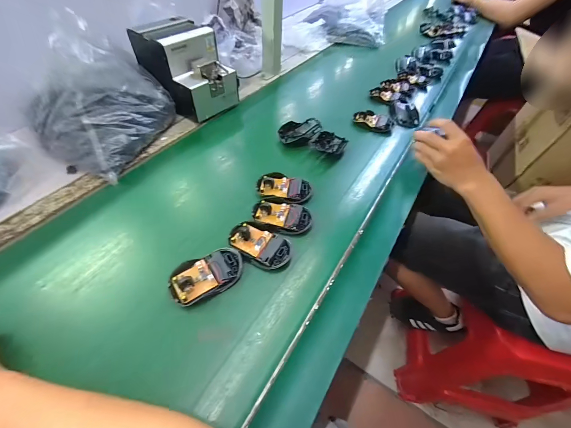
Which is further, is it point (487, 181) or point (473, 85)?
point (473, 85)

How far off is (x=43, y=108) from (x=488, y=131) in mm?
2441

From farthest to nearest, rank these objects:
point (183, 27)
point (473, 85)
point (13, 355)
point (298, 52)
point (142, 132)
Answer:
point (473, 85) > point (298, 52) > point (183, 27) > point (142, 132) > point (13, 355)

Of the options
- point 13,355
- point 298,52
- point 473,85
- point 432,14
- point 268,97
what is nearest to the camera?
point 13,355

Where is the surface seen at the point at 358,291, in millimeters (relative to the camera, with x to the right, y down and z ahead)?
(98, 104, 357)

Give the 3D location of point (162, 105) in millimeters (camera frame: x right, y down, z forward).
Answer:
(-244, -217, 529)

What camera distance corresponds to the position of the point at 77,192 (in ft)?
1.458

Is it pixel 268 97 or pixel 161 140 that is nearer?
pixel 161 140

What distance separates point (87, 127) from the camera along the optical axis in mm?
458

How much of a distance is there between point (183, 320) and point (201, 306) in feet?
0.085

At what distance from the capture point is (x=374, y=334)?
3.505ft

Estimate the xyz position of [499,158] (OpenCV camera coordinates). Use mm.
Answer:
(831, -214, 1032)

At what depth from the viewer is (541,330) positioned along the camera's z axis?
54.5cm

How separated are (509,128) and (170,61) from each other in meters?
1.259

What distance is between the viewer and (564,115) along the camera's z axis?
765mm

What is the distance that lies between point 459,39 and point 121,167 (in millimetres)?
1292

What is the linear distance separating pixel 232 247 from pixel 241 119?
38.0 cm

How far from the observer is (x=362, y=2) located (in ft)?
3.471

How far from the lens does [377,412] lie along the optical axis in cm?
96.4

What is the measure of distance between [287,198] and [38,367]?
0.360m

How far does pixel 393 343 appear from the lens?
1048mm

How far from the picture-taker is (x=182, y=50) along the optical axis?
53.2 cm

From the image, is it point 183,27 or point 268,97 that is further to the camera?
point 268,97
